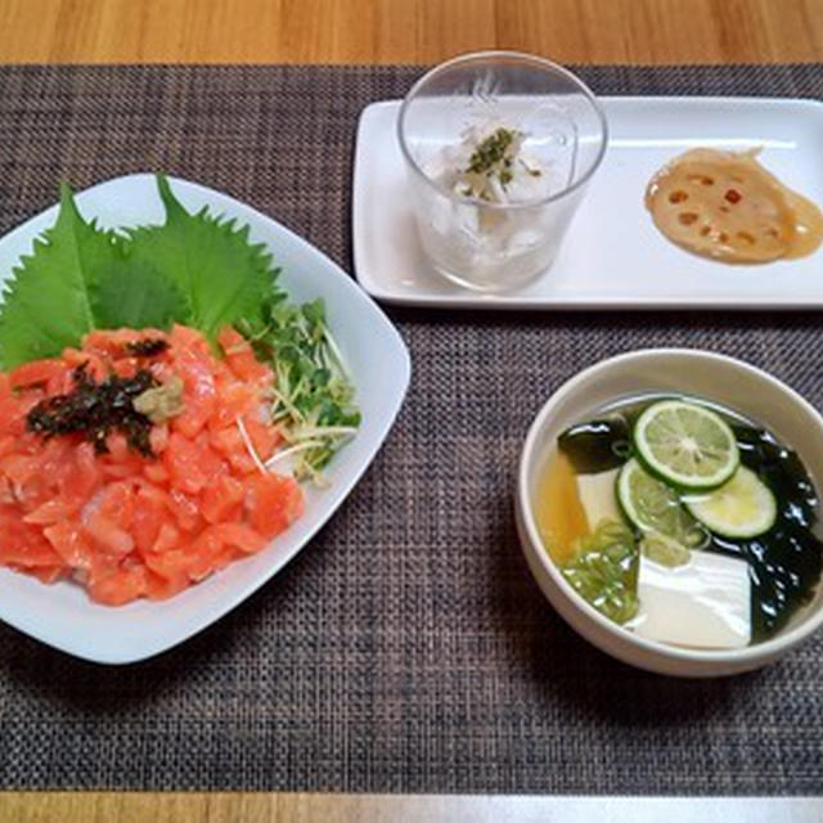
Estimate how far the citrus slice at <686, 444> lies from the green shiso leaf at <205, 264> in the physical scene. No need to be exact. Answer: approximately 18 centimeters
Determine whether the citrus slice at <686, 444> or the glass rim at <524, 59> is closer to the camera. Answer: the citrus slice
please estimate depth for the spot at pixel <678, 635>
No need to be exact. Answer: approximately 51 centimeters
